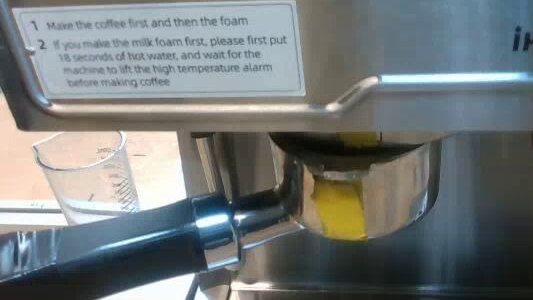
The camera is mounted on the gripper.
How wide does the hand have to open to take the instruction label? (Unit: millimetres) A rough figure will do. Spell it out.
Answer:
twenty-four millimetres
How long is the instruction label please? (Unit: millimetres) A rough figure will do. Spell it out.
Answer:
sixty-eight millimetres
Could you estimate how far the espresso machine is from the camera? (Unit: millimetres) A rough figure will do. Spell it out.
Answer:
one hundred fifty-nine millimetres
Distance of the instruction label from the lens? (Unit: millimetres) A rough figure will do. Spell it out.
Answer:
one hundred fifty millimetres
